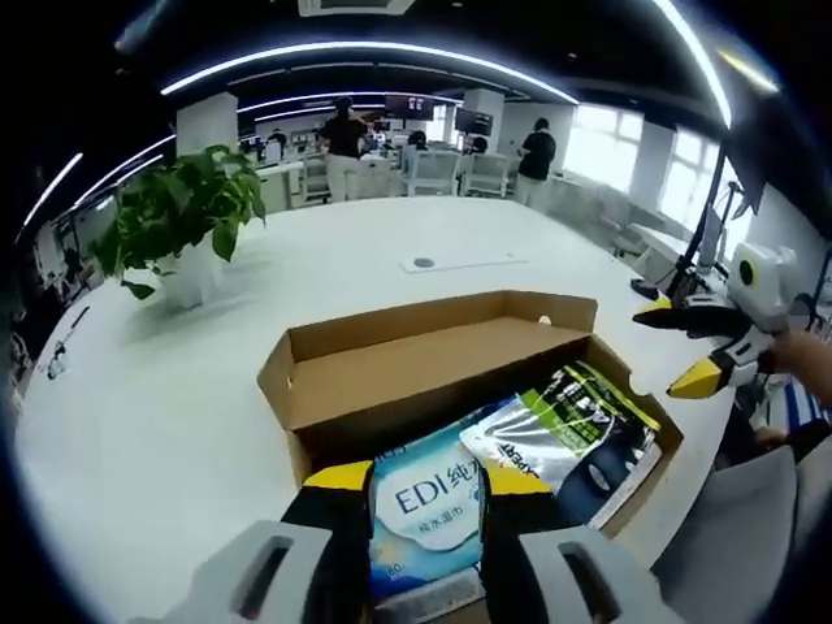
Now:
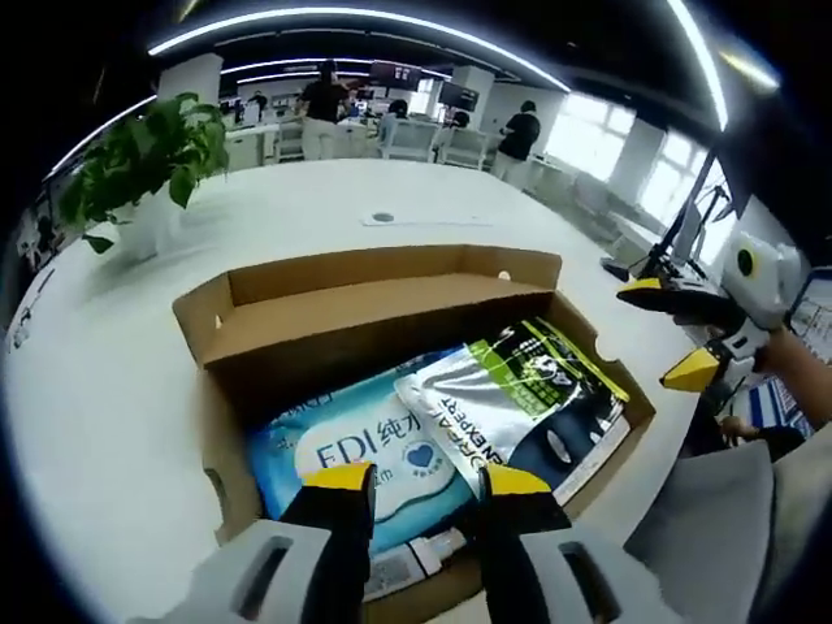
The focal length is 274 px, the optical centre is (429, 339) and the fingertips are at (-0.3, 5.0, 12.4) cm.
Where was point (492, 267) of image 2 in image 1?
[532, 312]
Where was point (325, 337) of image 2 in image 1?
[398, 401]
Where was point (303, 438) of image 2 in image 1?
[382, 485]
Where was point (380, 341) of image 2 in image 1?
[443, 397]
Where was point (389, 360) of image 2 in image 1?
[452, 413]
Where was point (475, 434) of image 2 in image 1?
[530, 472]
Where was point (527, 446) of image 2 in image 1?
[572, 479]
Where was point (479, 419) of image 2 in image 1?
[533, 459]
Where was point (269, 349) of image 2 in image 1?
[351, 414]
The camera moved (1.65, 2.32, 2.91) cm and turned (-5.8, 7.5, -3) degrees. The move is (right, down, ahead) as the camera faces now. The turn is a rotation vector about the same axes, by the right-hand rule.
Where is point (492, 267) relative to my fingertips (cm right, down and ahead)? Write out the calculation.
In image 1: (532, 312)
Lens distortion: too large to triangulate
Depth ≈ 32.4 cm
Right of the camera ≈ 7.8 cm
Down from the camera ≈ -9.0 cm
Offset = (right, down, depth) - fingertips = (7.8, -9.0, 32.4) - (-0.3, 5.0, 12.4) = (8.1, -14.0, 20.0) cm
If I closed now, would that point be between the fingertips? no
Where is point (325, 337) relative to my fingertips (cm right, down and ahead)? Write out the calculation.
In image 1: (398, 401)
Lens distortion: too large to triangulate
Depth ≈ 15.2 cm
Right of the camera ≈ -6.0 cm
Down from the camera ≈ -0.1 cm
Offset = (right, down, depth) - fingertips = (-6.0, -0.1, 15.2) - (-0.3, 5.0, 12.4) = (-5.7, -5.1, 2.8) cm
If I closed now, would that point be between the fingertips? no
